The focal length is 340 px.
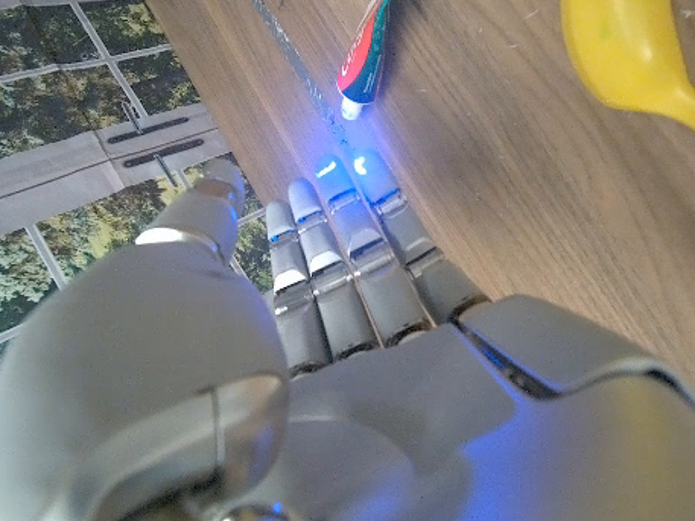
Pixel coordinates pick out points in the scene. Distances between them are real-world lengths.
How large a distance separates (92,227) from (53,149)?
4.85 inches

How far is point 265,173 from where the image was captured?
1.709 feet

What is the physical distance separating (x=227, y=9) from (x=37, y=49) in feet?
1.143

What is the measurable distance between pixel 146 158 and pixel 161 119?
76 millimetres

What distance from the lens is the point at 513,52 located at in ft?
0.657

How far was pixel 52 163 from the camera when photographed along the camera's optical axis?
0.483 m

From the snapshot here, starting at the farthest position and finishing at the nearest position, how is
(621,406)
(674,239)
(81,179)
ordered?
1. (81,179)
2. (674,239)
3. (621,406)

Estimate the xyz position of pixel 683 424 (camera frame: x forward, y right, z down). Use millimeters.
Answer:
(51, 51, 23)

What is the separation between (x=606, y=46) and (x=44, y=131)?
65.3 centimetres

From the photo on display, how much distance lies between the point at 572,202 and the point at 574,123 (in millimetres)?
42

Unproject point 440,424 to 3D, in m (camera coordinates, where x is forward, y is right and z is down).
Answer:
(0.060, 0.016, 0.027)

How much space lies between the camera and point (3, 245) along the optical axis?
0.429 metres

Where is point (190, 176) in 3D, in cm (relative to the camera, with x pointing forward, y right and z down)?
(55.1, -25.2, -12.3)

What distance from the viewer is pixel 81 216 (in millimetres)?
473

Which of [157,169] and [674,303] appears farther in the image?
[157,169]

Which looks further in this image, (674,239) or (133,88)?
(133,88)

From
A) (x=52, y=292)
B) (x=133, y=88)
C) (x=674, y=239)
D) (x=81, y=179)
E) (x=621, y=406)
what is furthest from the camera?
(x=133, y=88)

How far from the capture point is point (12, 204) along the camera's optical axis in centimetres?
44.9

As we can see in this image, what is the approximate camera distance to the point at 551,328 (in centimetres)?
7.0

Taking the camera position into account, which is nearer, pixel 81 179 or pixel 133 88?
pixel 81 179

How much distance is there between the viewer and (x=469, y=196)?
26.1 centimetres

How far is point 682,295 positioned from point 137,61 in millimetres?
750

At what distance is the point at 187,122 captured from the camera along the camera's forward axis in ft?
1.913
